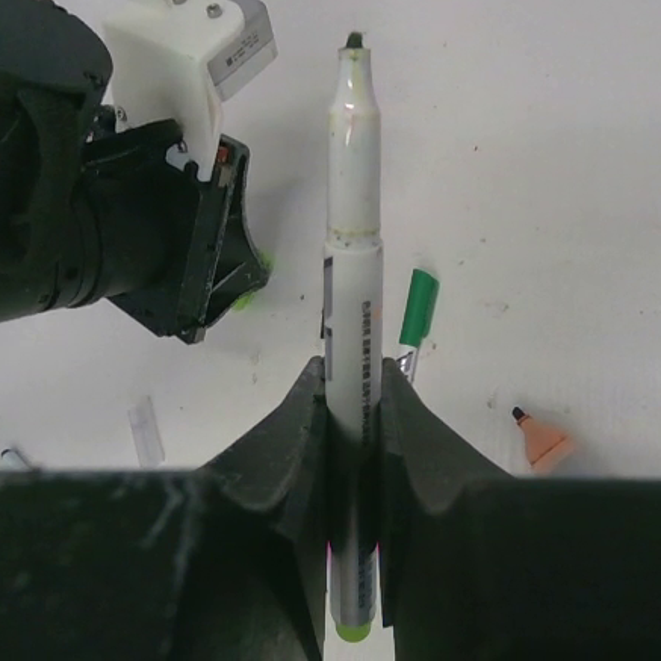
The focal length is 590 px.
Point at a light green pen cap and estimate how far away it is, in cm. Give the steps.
Location: (424, 286)
Endpoints: (412, 345), (427, 272)
Size in the image = sqrt((427 - 412)**2 + (345 - 272)**2) = 75 px
Real size ~ 4.0 cm
Distance from the camera = focal length * real size / size in the image = 590 * 4.0 / 75 = 31.5 cm
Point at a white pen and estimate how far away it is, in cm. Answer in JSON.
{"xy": [353, 244], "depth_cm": 9.4}
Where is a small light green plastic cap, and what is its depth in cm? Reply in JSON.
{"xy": [353, 634], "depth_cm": 12.6}
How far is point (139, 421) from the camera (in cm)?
38.7
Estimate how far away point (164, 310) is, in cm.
27.3
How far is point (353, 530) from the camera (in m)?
0.12
